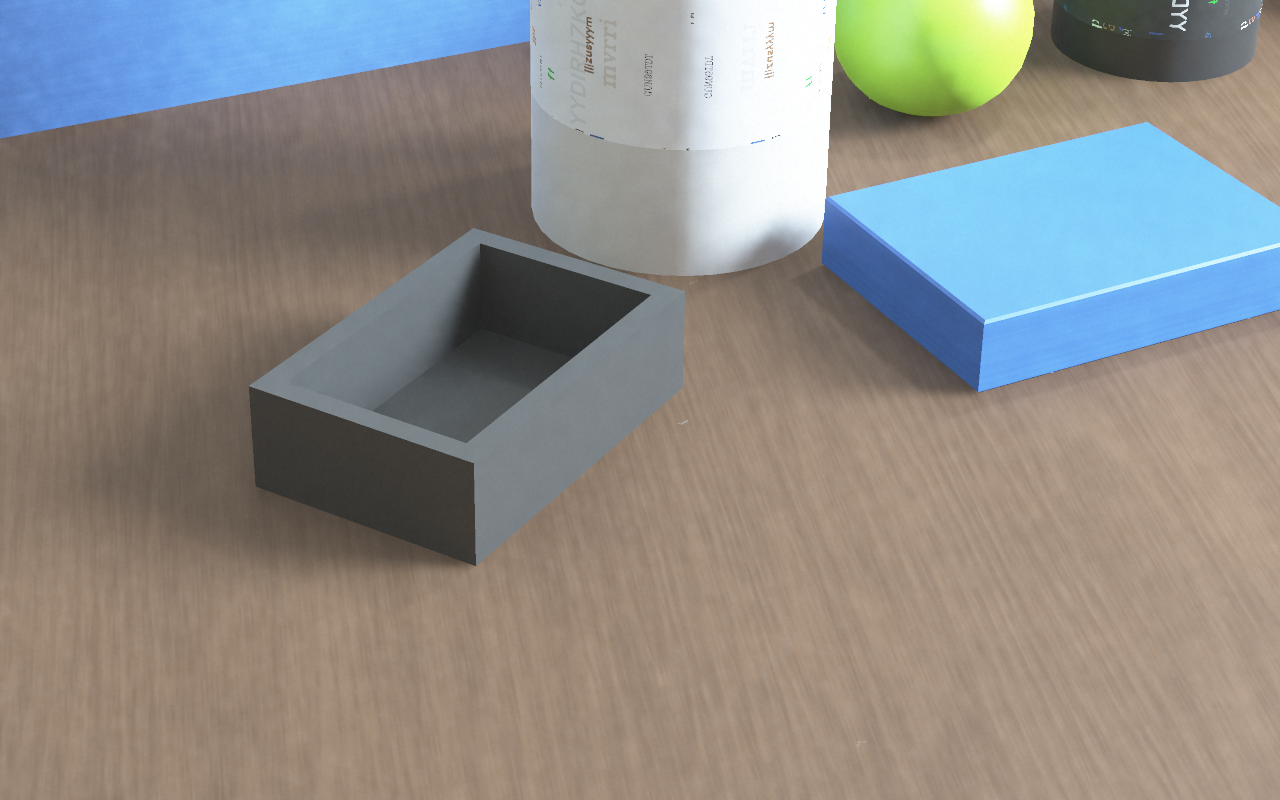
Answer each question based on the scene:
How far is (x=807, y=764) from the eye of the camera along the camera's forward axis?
0.615 metres

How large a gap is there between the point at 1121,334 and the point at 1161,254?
0.086ft

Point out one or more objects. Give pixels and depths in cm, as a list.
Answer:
- box (1058, 253): 77.3 cm

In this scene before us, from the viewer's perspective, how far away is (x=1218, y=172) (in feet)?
2.682

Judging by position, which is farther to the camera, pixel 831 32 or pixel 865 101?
pixel 865 101

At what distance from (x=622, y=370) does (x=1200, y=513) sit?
150 millimetres

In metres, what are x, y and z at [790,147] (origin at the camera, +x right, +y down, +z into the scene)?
(0.043, -0.072, 0.799)

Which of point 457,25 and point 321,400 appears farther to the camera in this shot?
point 457,25

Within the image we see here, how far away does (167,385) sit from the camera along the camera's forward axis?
0.750 meters

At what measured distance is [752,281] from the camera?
80.4 centimetres

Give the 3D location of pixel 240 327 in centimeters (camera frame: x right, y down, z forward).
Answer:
(-11.1, -2.0, 77.7)

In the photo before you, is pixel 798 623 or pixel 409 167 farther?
pixel 409 167

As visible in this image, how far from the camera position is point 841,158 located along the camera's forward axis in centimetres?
87.3

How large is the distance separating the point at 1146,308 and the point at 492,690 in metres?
0.233

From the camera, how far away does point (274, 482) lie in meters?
0.703

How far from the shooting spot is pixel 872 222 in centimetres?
78.7

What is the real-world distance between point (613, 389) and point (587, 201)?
10.3 centimetres

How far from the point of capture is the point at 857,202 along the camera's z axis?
79.8 centimetres
